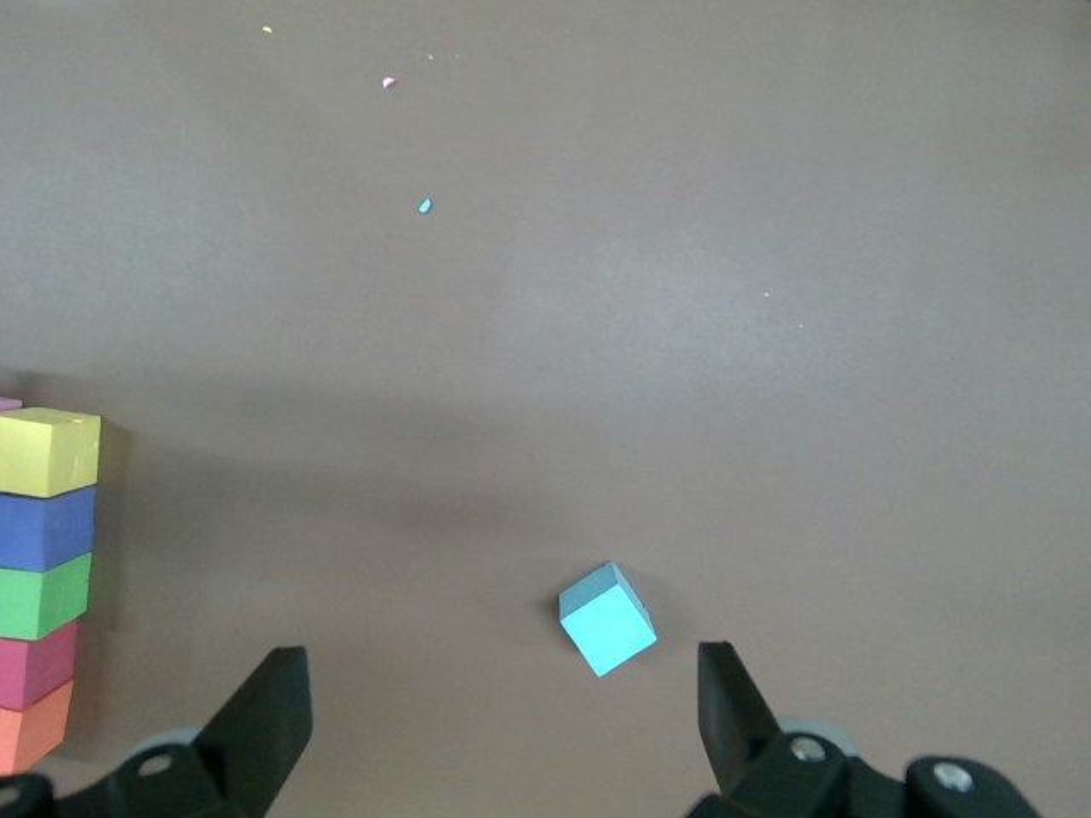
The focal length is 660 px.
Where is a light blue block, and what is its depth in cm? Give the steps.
Position in the image: (604, 614)
Opposite edges: (581, 582), (631, 657)
Span in the image = sqrt((631 - 581)^2 + (657 - 582)^2) = 90 px
Real span: about 7.4 cm
Distance = focal length * real span / span in the image = 660 * 7.4 / 90 = 54.3 cm
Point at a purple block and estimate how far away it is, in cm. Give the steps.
Position in the image: (43, 532)
Opposite edges: (47, 498), (47, 570)
Span in the image = 570 - 498 = 72 px
Real span: about 6.2 cm
Distance = focal length * real span / span in the image = 660 * 6.2 / 72 = 56.8 cm
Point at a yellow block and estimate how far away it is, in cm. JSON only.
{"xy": [46, 443], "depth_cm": 53.7}
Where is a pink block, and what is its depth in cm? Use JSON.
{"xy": [40, 665], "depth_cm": 56.8}
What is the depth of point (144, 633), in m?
0.610
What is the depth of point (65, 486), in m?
0.561
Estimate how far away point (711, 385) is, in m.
0.576
